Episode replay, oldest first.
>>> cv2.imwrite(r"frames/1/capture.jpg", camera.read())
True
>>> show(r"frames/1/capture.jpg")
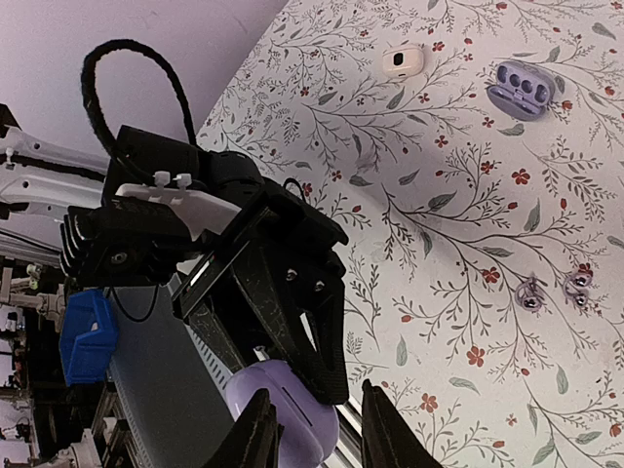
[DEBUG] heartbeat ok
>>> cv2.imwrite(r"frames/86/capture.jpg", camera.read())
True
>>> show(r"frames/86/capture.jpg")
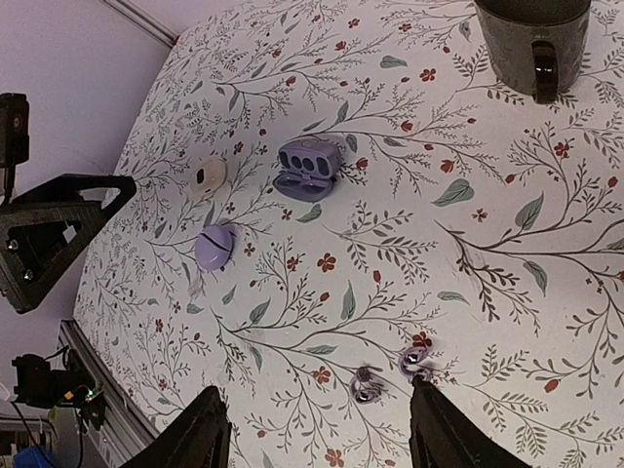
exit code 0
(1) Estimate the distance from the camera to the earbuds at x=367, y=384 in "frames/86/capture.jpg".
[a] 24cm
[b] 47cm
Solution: a
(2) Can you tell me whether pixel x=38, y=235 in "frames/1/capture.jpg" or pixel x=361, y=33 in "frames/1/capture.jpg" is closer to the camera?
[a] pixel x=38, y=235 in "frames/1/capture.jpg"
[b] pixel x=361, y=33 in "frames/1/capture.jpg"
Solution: b
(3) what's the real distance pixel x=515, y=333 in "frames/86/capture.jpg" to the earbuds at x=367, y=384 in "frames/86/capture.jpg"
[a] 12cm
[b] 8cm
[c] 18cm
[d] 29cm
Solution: a
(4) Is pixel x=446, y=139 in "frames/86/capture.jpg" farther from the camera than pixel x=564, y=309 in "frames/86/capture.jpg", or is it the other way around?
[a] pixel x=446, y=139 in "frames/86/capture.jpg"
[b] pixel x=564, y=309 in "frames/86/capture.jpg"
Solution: a
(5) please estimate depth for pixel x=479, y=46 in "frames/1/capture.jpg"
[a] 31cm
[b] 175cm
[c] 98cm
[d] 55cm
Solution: a
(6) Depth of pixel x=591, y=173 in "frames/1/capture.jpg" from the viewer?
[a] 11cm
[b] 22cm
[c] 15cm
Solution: b
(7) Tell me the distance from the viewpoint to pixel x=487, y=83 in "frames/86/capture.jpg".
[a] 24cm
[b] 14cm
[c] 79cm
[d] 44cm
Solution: a
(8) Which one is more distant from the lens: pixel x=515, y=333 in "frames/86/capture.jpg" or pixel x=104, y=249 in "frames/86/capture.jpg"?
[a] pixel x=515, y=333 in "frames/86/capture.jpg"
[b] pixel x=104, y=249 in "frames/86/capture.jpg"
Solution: b
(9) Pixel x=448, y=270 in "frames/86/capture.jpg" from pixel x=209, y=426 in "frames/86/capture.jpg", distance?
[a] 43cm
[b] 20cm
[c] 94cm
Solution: b
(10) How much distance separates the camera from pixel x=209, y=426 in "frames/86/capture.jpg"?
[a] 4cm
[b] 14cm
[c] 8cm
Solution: c
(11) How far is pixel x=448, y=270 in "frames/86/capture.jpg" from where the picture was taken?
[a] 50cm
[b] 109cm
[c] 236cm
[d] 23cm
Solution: d
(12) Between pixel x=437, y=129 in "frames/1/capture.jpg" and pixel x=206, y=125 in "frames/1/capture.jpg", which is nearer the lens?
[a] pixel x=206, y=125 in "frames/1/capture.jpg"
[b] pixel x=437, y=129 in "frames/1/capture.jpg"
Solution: b
